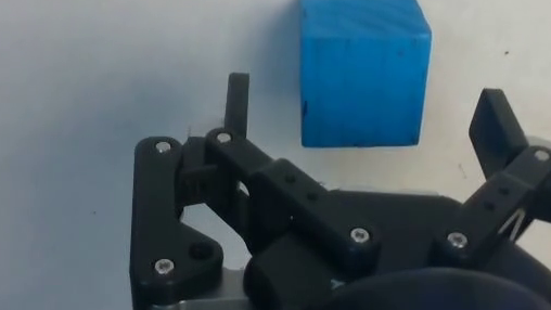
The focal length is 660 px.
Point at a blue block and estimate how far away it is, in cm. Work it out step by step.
Position in the image: (363, 69)
Opposite edges: (299, 69), (426, 69)
Apparent size = 426 − 299 = 127 px
Physical size ≈ 4.9 cm
Depth = focal length × physical size ÷ apparent size = 660 × 4.9 ÷ 127 = 25.5 cm
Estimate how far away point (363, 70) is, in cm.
25.7
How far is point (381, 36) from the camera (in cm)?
25.0
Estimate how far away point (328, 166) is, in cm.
34.0
